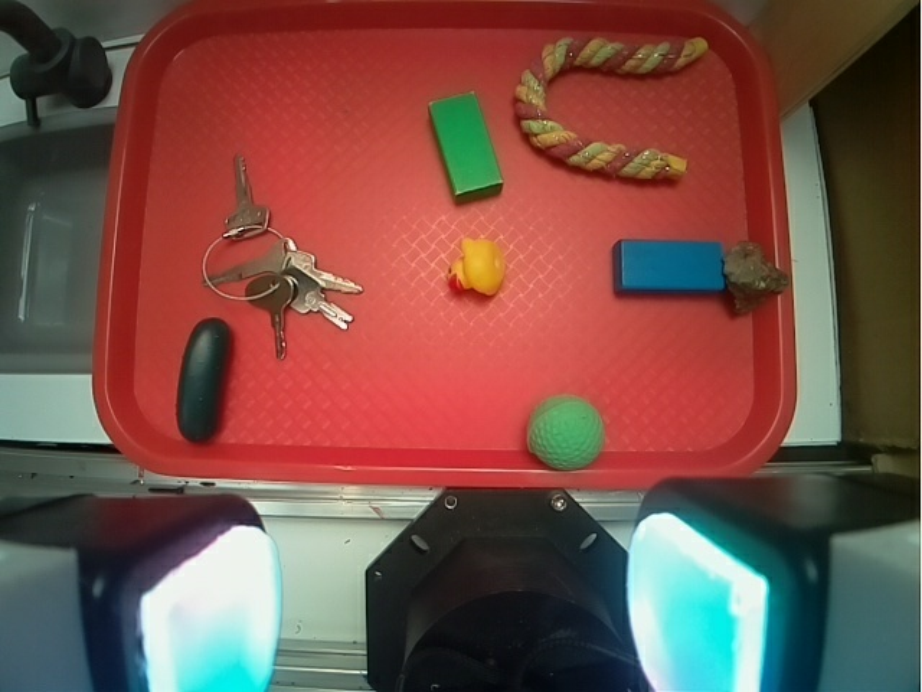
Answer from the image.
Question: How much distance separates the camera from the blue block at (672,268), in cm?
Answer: 27.6

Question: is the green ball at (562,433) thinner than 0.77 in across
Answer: no

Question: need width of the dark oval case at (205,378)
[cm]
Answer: 2.4

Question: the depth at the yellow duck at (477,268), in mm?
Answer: 267

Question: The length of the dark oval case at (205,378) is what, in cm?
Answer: 7.3

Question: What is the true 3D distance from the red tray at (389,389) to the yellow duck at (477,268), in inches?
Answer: 3.5

